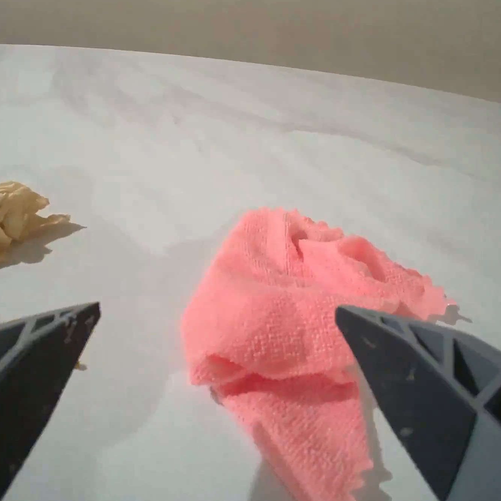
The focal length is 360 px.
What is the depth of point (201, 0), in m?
0.790
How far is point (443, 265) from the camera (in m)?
0.246
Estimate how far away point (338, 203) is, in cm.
30.2
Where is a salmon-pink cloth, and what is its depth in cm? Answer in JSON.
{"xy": [263, 342], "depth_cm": 15.3}
